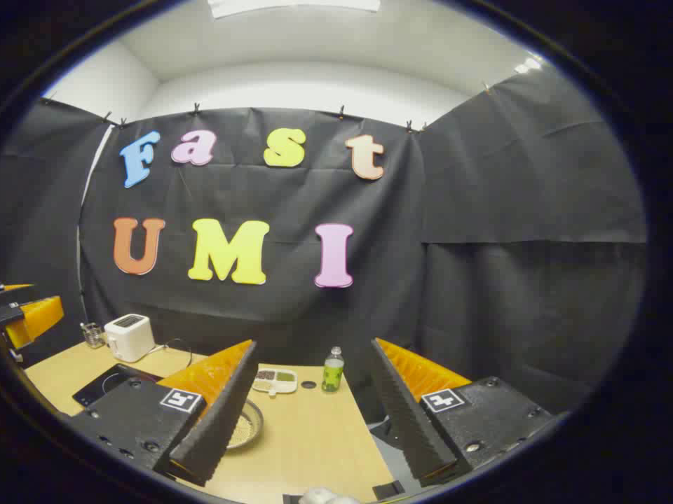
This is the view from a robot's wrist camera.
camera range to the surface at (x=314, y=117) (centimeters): 101.9
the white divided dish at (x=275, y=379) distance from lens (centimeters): 66.2
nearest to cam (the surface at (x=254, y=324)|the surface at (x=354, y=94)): surface at (x=254, y=324)
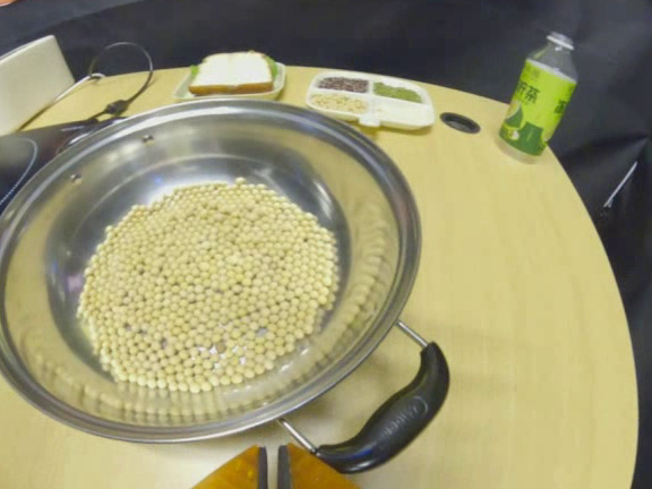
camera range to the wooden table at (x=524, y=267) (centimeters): 28.8
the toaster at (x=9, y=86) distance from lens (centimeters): 37.9
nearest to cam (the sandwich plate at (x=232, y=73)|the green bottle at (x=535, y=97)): green bottle
